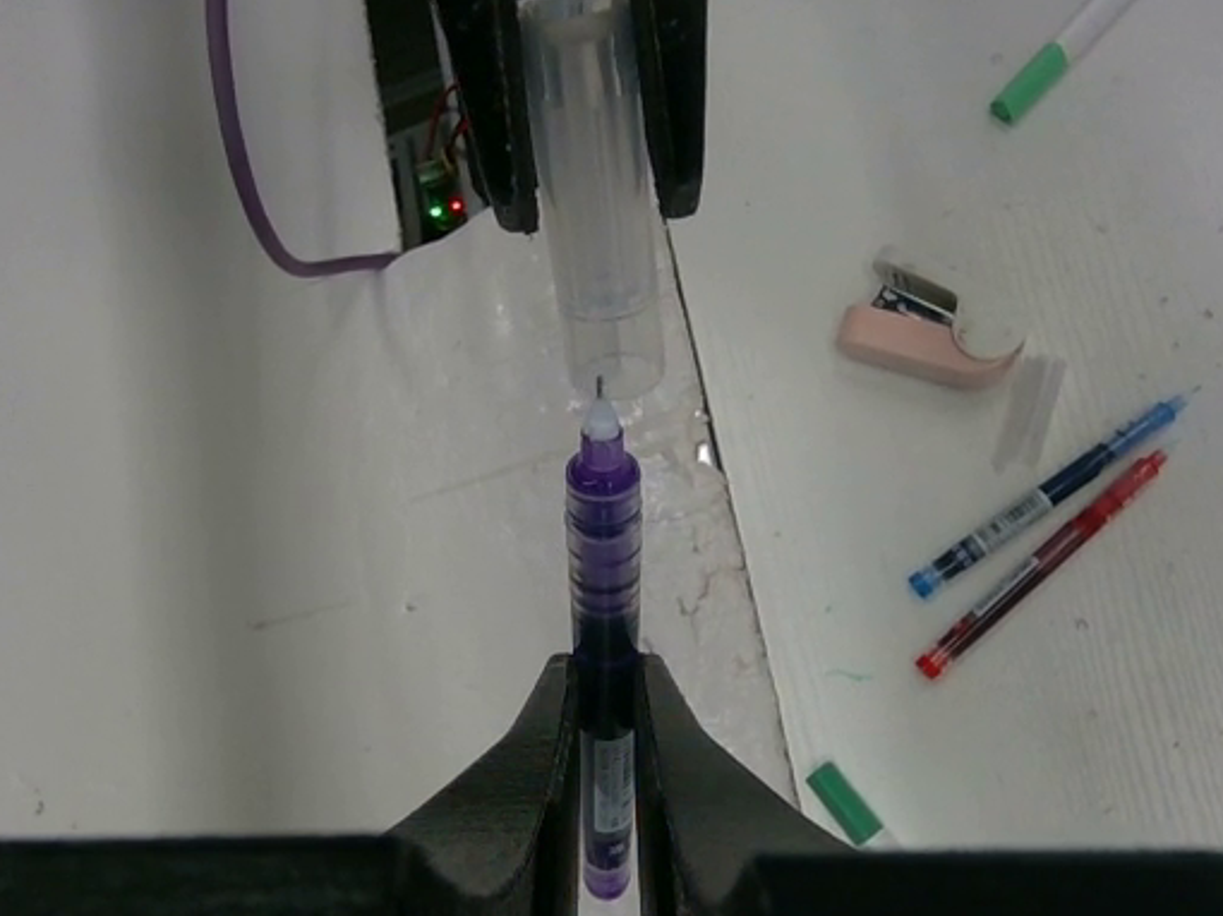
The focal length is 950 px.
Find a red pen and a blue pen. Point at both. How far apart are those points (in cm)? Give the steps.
Red pen: at (1068, 540), depth: about 34.1 cm
Blue pen: at (1089, 463), depth: about 34.0 cm
Difference across the image: about 2.9 cm
Depth difference = 34.1 - 34.0 = 0.1 cm
Distance = sqrt(difference across the image^2 + depth difference^2) = sqrt(2.9^2 + 0.1^2) = 2.9 cm
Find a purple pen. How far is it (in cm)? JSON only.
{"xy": [605, 473], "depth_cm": 11.4}
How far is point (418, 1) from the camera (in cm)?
47.0
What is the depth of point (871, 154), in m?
0.389
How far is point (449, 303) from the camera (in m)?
0.436
